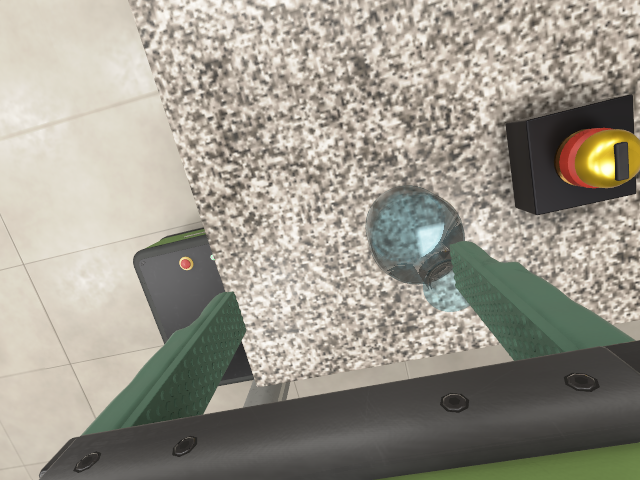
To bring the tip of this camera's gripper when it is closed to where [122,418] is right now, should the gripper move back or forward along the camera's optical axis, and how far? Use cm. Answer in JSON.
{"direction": "back", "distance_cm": 8.4}

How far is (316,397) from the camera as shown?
7.2 cm

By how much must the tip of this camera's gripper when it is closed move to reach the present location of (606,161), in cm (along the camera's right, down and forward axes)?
(24.0, -9.4, 13.1)

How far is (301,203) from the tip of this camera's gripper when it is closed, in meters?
0.272

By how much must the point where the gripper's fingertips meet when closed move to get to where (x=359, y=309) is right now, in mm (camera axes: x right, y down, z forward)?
(41, 67, 292)

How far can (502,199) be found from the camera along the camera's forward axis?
42.7cm

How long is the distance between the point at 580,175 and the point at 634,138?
1.86 inches

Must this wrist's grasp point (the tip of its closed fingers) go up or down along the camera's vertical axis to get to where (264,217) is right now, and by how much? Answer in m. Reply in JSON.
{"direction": "up", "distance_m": 0.054}

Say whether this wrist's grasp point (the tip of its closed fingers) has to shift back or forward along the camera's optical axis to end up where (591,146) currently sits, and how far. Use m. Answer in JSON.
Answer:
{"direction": "forward", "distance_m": 0.135}

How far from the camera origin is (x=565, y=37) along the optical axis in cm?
38.0

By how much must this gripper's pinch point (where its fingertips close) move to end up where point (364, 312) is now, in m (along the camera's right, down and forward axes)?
(0.047, 0.071, 0.292)

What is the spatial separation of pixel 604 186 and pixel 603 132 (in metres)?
0.048

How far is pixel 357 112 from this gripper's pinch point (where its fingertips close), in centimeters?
28.8

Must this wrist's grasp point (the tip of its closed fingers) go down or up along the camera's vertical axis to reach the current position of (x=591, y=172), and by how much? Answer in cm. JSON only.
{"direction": "up", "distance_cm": 8.6}

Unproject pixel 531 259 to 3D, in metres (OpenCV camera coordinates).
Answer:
(0.262, 0.024, 0.443)

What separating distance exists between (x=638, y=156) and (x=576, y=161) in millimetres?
44

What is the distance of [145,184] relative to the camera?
4.649 feet

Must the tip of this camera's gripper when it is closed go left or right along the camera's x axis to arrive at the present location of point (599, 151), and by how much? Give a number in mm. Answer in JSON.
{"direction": "right", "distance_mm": 234}

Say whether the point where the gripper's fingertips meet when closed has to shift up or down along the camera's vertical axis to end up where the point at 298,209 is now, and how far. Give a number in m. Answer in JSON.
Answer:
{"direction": "up", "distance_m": 0.064}

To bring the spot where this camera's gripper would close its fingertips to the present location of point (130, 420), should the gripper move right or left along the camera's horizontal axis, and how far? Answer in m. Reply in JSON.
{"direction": "left", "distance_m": 0.064}
